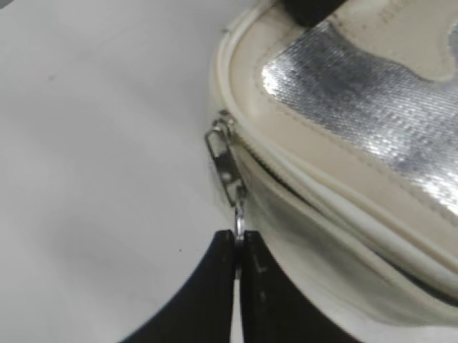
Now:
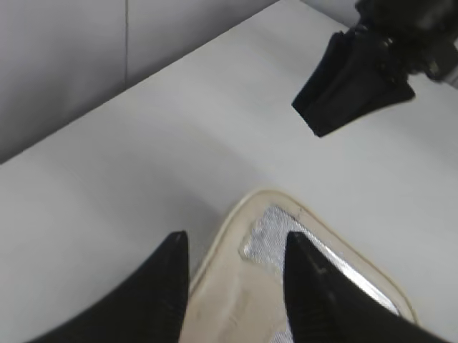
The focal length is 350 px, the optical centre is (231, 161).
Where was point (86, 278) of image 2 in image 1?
[201, 74]
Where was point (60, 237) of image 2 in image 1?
[167, 30]
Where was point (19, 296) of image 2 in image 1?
[131, 88]
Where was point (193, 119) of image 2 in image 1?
out of view
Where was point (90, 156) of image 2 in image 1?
out of view
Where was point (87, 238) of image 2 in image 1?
[197, 32]
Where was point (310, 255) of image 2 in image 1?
on the gripper
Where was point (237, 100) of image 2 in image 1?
out of view
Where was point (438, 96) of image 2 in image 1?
out of view
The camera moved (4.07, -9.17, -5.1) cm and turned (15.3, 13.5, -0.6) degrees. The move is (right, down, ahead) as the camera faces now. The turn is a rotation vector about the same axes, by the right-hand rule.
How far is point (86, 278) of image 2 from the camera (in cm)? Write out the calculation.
In image 1: (201, 74)
Lens distortion: small
Without the rotation = (201, 74) rotated by (-15.3, -13.5, 0.6) degrees = (117, 167)
Parallax in y = 167 - 278 = -111 px
Pixels from centre = 167 - 161 = 6 px
Depth = (focal length · move down - pixels from centre · move ahead) / parallax = (350 · (-9.17) - 6 · (-5.1)) / (-111) = (-3209.5 - (-30.6)) / (-111) = -3178.9 / (-111) = 28.6 cm
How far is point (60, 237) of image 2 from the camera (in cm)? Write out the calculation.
In image 1: (167, 30)
Lens distortion: small
Without the rotation = (167, 30) rotated by (-15.3, -13.5, 0.6) degrees = (84, 123)
Parallax in y = 123 - 237 = -114 px
Pixels from centre = 123 - 161 = -38 px
Depth = (focal length · move down - pixels from centre · move ahead) / parallax = (350 · (-9.17) - (-38) · (-5.1)) / (-114) = (-3209.5 - 193.8) / (-114) = -3403.3 / (-114) = 29.9 cm
